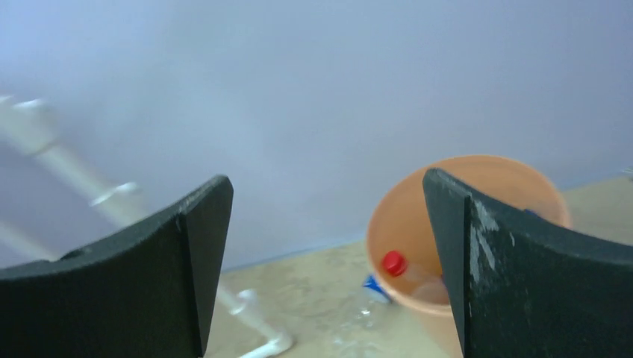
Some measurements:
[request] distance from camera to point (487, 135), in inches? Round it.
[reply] 21 inches
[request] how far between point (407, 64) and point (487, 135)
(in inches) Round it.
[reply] 7 inches
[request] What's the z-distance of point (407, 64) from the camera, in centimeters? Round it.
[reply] 48 centimeters
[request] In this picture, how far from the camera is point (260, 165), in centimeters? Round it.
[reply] 58 centimeters
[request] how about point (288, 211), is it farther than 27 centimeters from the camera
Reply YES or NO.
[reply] YES
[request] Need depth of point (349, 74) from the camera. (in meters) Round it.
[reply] 0.49 meters
